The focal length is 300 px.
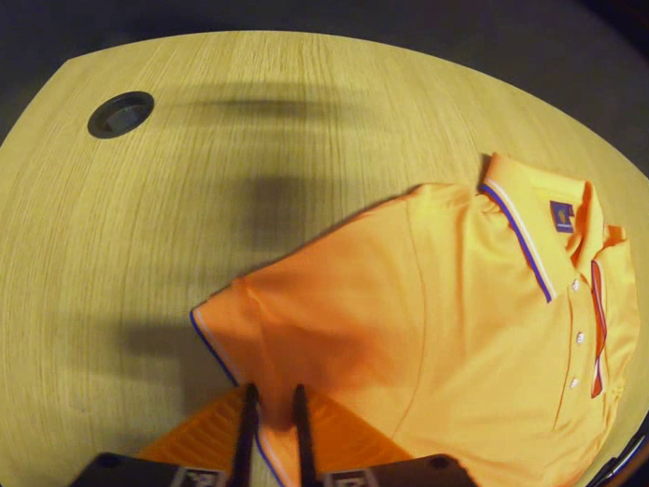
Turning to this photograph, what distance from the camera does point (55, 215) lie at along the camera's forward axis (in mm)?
149

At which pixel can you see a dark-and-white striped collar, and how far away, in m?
(522, 232), 0.189 m

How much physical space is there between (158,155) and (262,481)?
0.834 ft

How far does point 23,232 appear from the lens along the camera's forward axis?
0.459ft

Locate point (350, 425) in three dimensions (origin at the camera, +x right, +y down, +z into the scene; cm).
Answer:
(1.4, 8.3, 10.1)

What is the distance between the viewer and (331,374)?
148 millimetres

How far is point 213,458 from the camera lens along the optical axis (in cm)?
6.8

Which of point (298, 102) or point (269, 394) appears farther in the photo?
point (298, 102)

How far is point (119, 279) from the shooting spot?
0.147 m

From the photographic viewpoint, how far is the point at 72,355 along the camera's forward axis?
0.412ft

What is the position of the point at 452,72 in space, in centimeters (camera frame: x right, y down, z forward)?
(14.7, -21.0, 25.2)

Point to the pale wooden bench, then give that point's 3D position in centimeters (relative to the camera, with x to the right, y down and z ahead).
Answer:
[97, 279], at (-13.8, 2.3, 14.4)

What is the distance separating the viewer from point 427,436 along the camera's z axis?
146mm

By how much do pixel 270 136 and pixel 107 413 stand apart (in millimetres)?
235

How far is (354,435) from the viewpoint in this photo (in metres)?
0.093

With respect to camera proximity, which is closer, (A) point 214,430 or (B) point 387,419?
(A) point 214,430

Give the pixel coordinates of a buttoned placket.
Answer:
[579,335]

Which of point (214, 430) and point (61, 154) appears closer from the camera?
point (214, 430)

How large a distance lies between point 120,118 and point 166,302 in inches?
6.89

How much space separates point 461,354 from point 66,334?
254mm
